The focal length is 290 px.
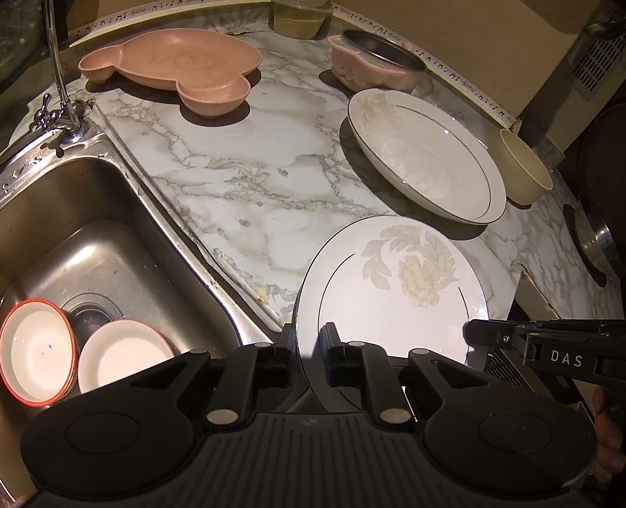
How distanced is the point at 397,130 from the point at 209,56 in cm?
26.2

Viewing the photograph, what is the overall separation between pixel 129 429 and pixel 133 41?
43.0cm

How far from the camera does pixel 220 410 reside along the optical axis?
0.06m

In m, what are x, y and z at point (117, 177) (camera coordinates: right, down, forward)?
(-0.187, -0.075, 0.234)

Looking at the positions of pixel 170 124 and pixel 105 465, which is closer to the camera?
pixel 105 465

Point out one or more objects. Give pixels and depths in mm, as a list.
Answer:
- marble counter (250, 186): 232 mm
- sink (116, 241): 303 mm
- flowered plate (392, 297): 185 mm
- large white dish (427, 155): 311 mm
- cream bowl (526, 175): 295 mm

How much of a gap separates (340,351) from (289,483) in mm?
71

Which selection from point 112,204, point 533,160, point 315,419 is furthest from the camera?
point 533,160

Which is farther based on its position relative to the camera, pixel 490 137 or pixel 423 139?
pixel 490 137

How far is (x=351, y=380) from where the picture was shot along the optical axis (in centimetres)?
10.1

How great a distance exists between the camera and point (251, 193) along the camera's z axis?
22.8 centimetres

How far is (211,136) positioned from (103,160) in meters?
0.12

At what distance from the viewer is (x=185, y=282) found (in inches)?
9.10

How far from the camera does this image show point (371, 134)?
11.50 inches

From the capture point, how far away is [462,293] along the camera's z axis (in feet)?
0.65

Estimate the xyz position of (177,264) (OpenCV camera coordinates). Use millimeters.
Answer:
(-109, 8, 224)

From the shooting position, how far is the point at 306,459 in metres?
0.05

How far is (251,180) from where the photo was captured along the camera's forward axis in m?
0.23
